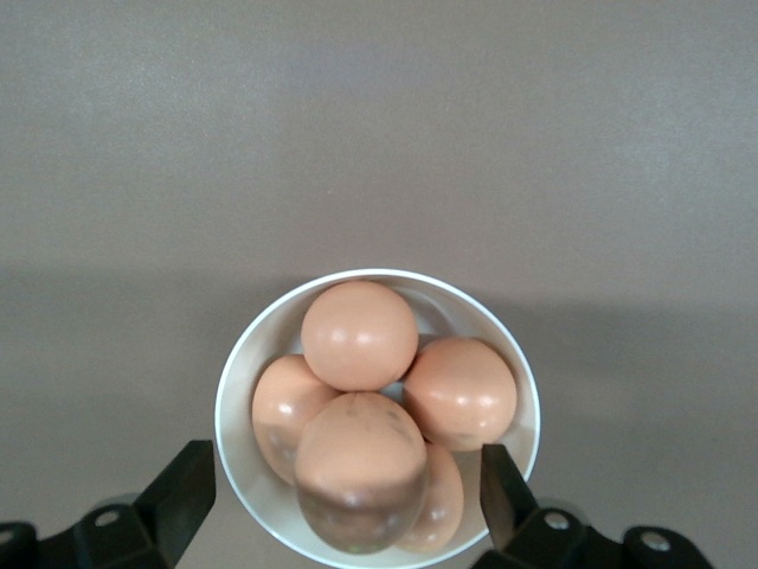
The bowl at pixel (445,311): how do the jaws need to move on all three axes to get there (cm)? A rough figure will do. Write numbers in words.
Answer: right four centimetres, up five centimetres and forward four centimetres
